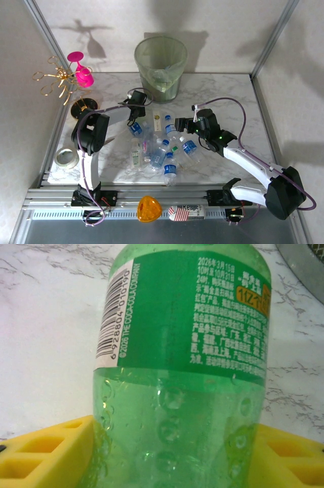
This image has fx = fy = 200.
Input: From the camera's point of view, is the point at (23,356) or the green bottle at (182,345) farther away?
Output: point at (23,356)
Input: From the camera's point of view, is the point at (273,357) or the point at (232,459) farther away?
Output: point at (273,357)
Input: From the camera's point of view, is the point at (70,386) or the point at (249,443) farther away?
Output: point at (70,386)
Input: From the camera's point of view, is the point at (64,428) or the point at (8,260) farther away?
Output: point at (8,260)
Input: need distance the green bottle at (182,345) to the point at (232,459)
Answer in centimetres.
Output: 4.0
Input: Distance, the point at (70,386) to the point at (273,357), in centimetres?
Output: 11.5
